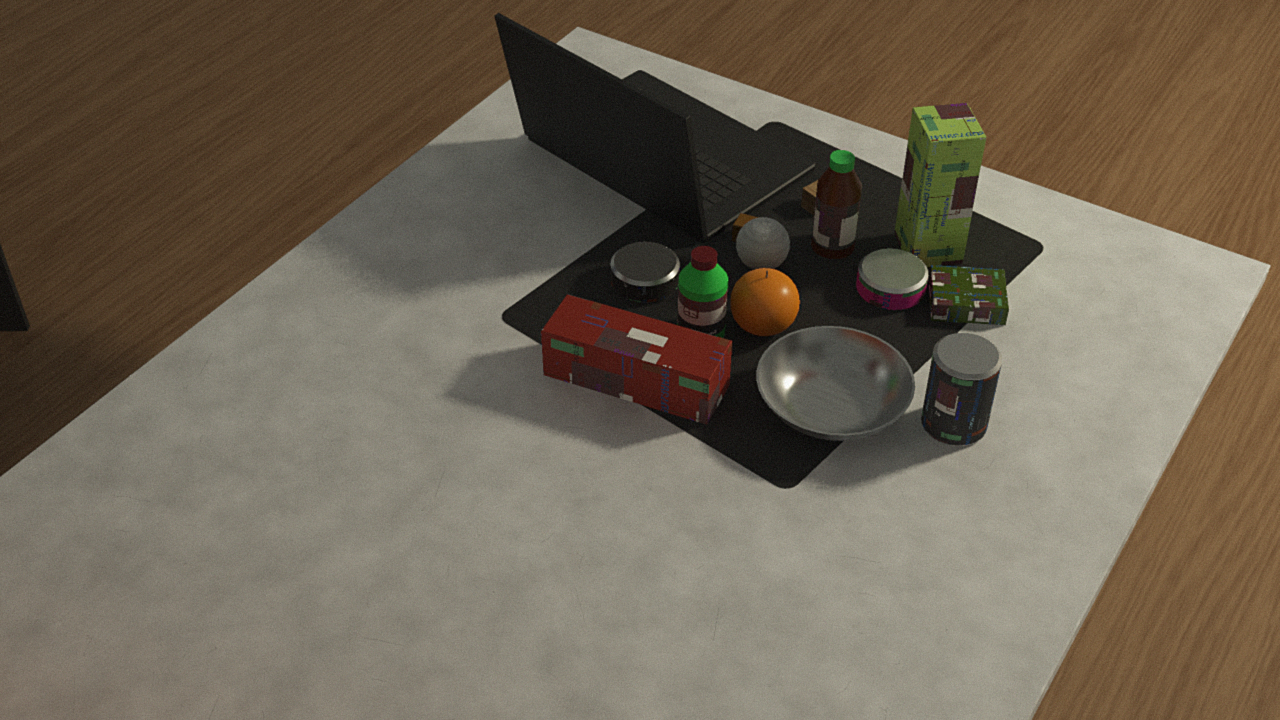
Q1. From end to end, how long is the can at (961, 389)?
A1. 13 centimeters

Q2. Judging by the image, how wide do you think the can at (961, 389) is?
A2. 7 centimeters

Q3. How wide is the ball from the gripper's point of view?
A3. 7 centimeters

Q4. The box at (968, 295) is how far from the ball at (763, 243)?
A4. 26 centimeters

